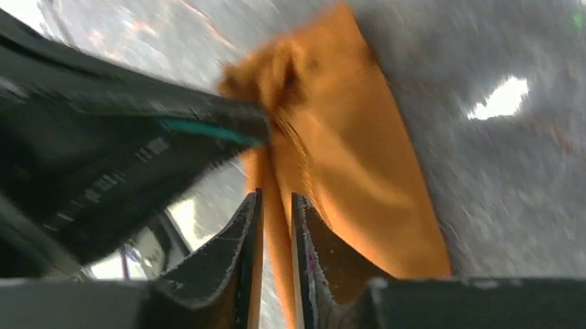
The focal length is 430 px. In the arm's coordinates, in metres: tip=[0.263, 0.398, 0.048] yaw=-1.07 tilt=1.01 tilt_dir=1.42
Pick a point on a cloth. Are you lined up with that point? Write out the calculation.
Cloth: at (340, 149)
Where the gripper would land if it went straight down: (326, 186)
Error right in the image ≈ 0.005 m
Error up in the image ≈ 0.015 m
Image right, in the arm's axes = (cos(yaw), sin(yaw)) = (cos(-1.07), sin(-1.07)) = (0.480, -0.877)
Image up, in the arm's axes = (-sin(yaw), cos(yaw)) = (0.877, 0.480)
Move = error right × image right + error up × image up = 0.005 × (0.480, -0.877) + 0.015 × (0.877, 0.480) = (0.016, 0.003) m
Target = tip + move = (0.263, 0.398) + (0.016, 0.003) = (0.279, 0.401) m
Distance to move = √(0.016² + 0.003²) = 0.016 m
Lined up (within 0.02 m)? 0.016 < 0.02, so yes
